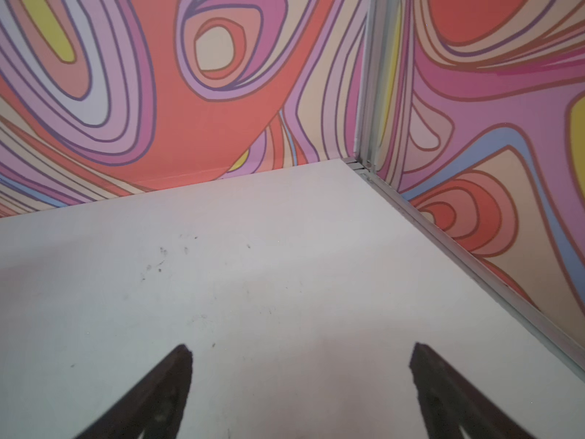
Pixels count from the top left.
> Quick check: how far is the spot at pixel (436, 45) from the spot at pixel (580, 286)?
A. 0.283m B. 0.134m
A
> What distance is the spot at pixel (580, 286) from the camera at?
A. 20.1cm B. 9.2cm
A
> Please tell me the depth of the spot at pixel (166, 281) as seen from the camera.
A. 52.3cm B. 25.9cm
B
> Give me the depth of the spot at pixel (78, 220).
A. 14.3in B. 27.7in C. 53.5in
A
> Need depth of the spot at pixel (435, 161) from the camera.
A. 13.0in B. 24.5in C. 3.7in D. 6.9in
A
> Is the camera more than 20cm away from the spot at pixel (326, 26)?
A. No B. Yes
B
